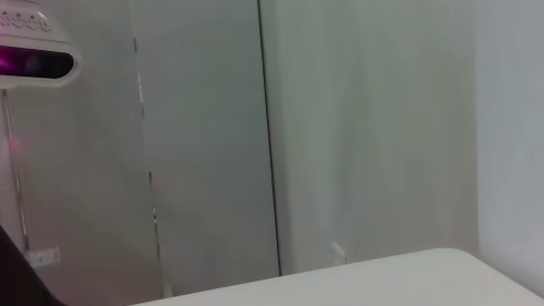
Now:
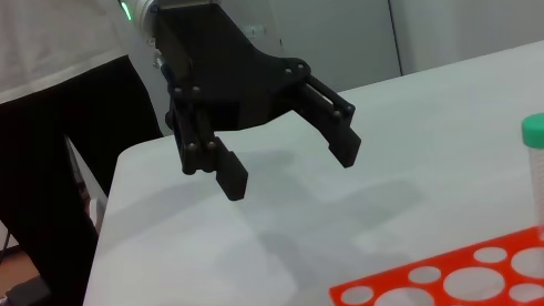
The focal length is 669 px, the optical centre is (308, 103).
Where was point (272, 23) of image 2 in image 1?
[142, 173]
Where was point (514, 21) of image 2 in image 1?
[392, 214]
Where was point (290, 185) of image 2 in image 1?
out of view
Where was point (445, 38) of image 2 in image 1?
[323, 214]
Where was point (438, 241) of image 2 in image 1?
out of view
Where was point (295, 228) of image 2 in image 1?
out of view
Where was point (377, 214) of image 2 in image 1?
out of view
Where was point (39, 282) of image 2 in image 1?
out of view
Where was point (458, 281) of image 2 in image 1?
out of view
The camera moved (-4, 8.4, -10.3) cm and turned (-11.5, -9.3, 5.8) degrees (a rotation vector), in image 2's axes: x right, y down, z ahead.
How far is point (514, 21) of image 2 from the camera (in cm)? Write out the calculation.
Match in image 1: (392, 214)
Lens distortion: small
Without the rotation = (392, 214) rotated by (11.5, 9.3, -5.8) degrees = (508, 65)
Disparity in y = 65 - 21 = 44 px
Pixels from centre = 65 - 103 = -38 px
Depth = (focal length * move down - pixels from centre * move ahead) / disparity = (669 * 8.4 - (-38) * (-10.3)) / 44 = (5619.6 - 391.4) / 44 = 5228.2 / 44 = 118.8 cm
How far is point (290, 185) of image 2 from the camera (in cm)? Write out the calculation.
Match in image 1: out of view, so can't triangulate
Estimated depth: about 62.6 cm
